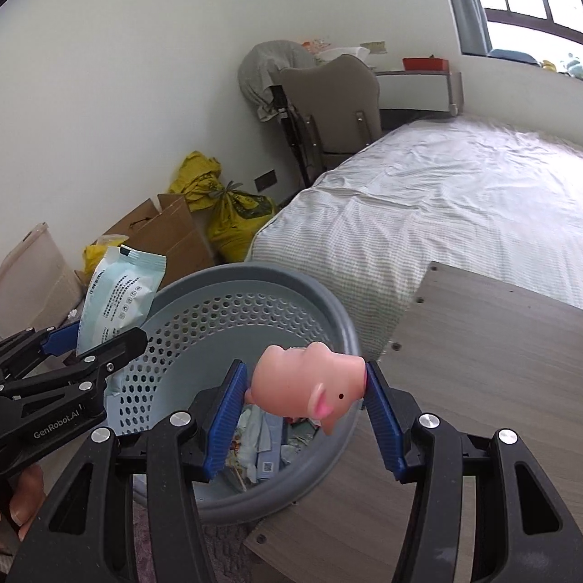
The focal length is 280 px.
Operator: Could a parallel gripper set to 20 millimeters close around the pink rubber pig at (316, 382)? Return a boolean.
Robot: False
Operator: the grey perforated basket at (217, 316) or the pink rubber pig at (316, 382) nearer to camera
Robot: The pink rubber pig.
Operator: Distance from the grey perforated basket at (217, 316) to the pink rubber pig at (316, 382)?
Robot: 273 millimeters.
